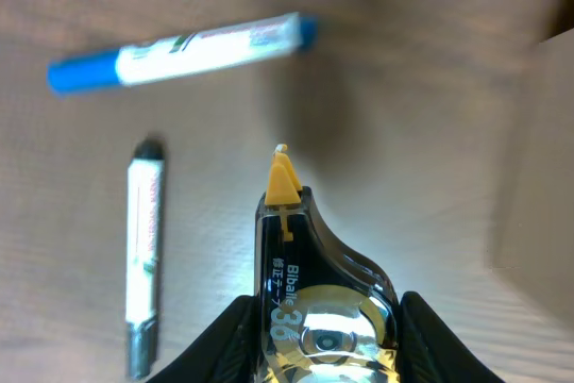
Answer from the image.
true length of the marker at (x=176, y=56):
0.14 m.
